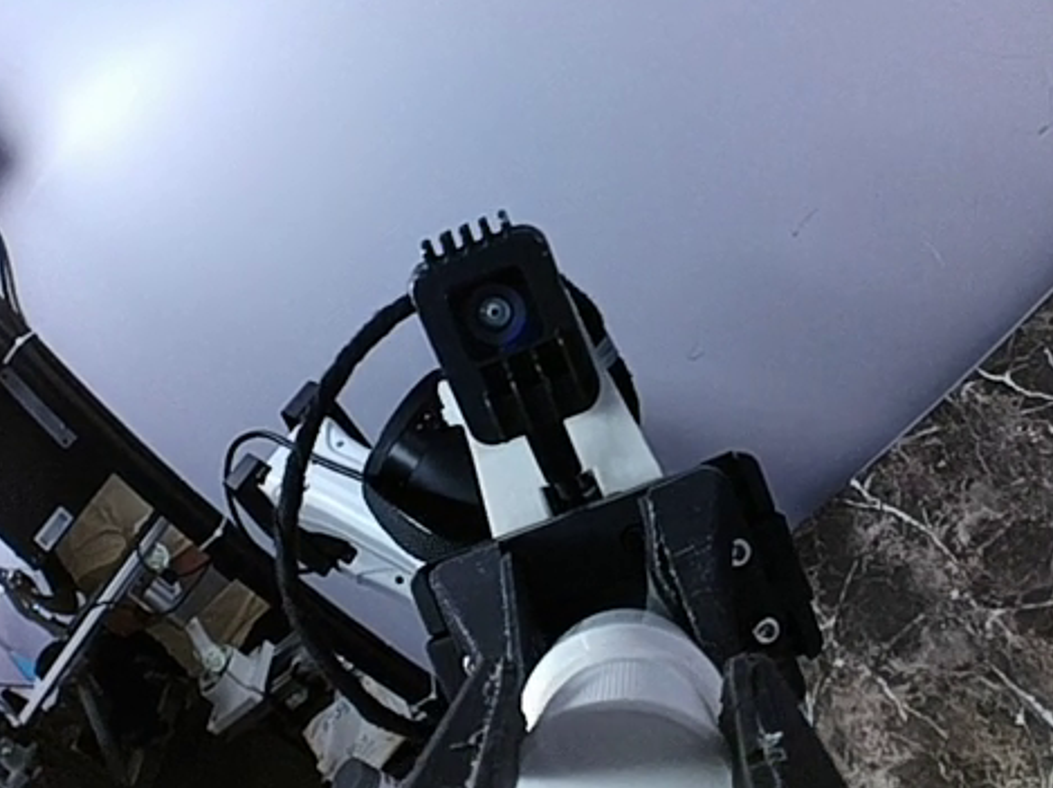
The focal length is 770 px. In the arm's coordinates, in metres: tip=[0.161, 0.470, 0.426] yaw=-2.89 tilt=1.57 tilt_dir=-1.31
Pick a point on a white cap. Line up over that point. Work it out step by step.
White cap: pixel (625, 748)
Spot straight below the gripper: (624, 690)
Gap right in the picture ≈ 0.006 m
Gap up in the picture ≈ -0.014 m
Picture right, in the arm's axes = (cos(yaw), sin(yaw)) = (cos(-2.89), sin(-2.89)) = (-0.969, -0.249)
Picture up, in the arm's axes = (-sin(yaw), cos(yaw)) = (0.249, -0.969)
Move = gap right × picture right + gap up × picture up = 0.006 × (-0.969, -0.249) + (-0.014) × (0.249, -0.969) = (-0.009, 0.012) m
Goal = tip + move = (0.161, 0.470) + (-0.009, 0.012) = (0.152, 0.482) m
Length of the move = √((-0.009)² + 0.012²) = 0.015 m
Already lined up (within 0.02 m)? 0.015 < 0.02, so yes
